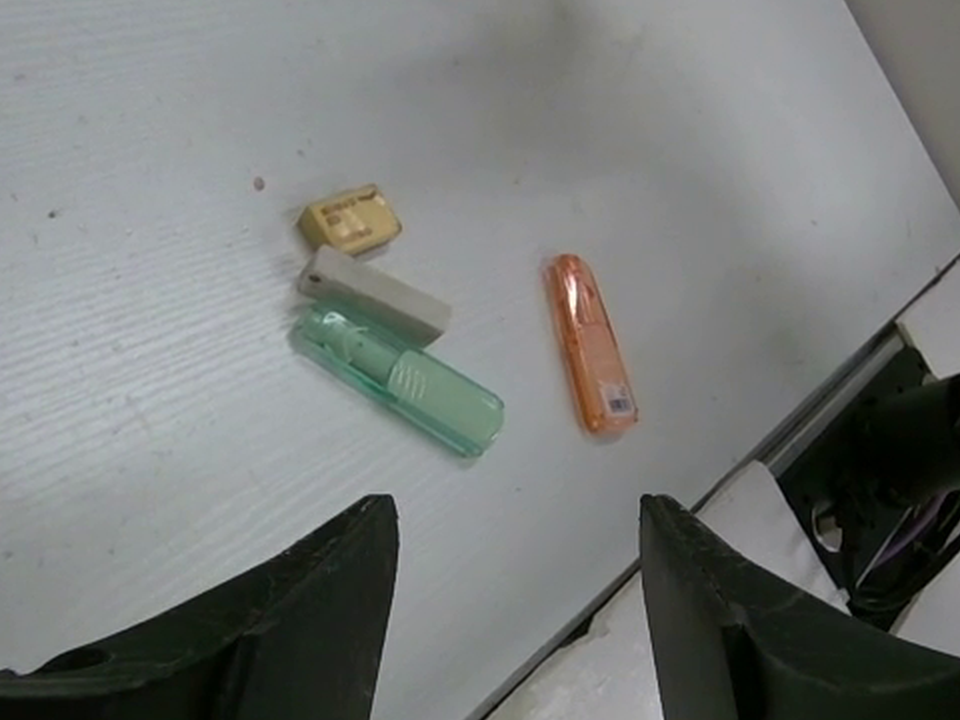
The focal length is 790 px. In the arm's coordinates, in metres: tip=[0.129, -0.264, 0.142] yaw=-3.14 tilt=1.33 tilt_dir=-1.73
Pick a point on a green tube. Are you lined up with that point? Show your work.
Green tube: pixel (349, 345)
Where the gripper would land, going straight down: (289, 607)
Gap right in the picture ≈ 0.007 m
Gap up in the picture ≈ 0.093 m
Picture right, in the arm's axes = (cos(yaw), sin(yaw)) = (cos(-3.14), sin(-3.14)) = (-1.000, -0.002)
Picture up, in the arm's axes = (-sin(yaw), cos(yaw)) = (0.002, -1.000)
Move = gap right × picture right + gap up × picture up = 0.007 × (-1.000, -0.002) + 0.093 × (0.002, -1.000) = (-0.007, -0.093) m
New position = tip + move = (0.129, -0.264) + (-0.007, -0.093) = (0.122, -0.357) m
Length of the move = √((-0.007)² + (-0.093)²) = 0.093 m
Lined up (within 0.02 m)? 0.093 ≥ 0.02, so no
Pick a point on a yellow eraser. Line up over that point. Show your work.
Yellow eraser: pixel (353, 223)
Where the gripper would land, going straight down: (289, 607)
Gap right in the picture ≈ 0.001 m
Gap up in the picture ≈ 0.141 m
Picture right, in the arm's axes = (cos(yaw), sin(yaw)) = (cos(-3.14), sin(-3.14)) = (-1.000, -0.002)
Picture up, in the arm's axes = (-sin(yaw), cos(yaw)) = (0.002, -1.000)
Move = gap right × picture right + gap up × picture up = 0.001 × (-1.000, -0.002) + 0.141 × (0.002, -1.000) = (-0.001, -0.141) m
New position = tip + move = (0.129, -0.264) + (-0.001, -0.141) = (0.128, -0.405) m
Length of the move = √((-0.001)² + (-0.141)²) = 0.141 m
Lined up to begin with (within 0.02 m)? 0.141 ≥ 0.02, so no
